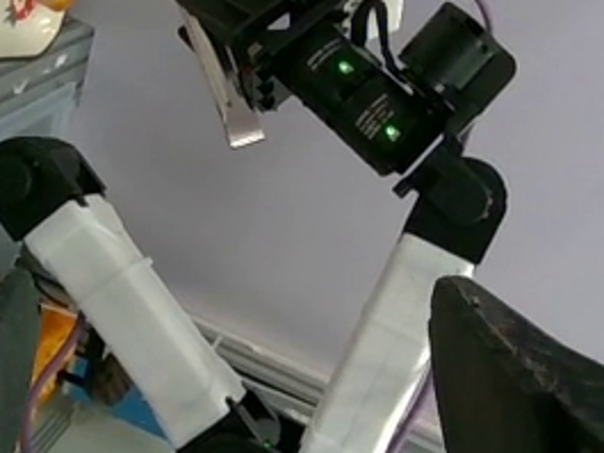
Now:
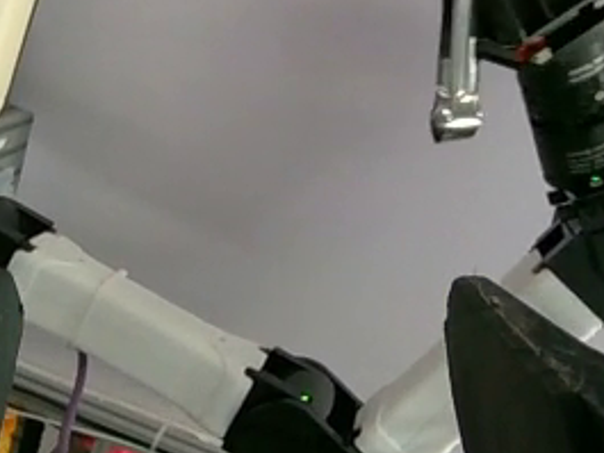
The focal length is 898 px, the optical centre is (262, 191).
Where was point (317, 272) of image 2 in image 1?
[374, 197]
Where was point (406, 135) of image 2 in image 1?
hidden
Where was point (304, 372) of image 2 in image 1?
moved
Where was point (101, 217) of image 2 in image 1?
[160, 133]
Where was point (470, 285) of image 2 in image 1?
on the gripper
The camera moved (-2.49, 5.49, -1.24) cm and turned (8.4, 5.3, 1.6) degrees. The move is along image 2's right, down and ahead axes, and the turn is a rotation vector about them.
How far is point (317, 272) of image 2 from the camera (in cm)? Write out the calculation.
Same point in image 1: (374, 197)
Lens distortion: small
With the camera's turn undone = (374, 197) rotated by (-8.4, -5.3, -1.6) degrees = (293, 327)
Parallax in y = 327 - 272 = 55 px
Pixels from centre = 327 - 191 = 136 px
Depth = (focal length · move down - pixels from centre · move ahead) / parallax = (898 · 5.49 - 136 · (-1.24)) / 55 = (4930.02 - (-168.64)) / 55 = 5098.66 / 55 = 92.7 cm
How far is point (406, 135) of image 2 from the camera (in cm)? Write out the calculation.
Same point in image 1: hidden, so can't triangulate
Depth by eye ≈ 88.2 cm
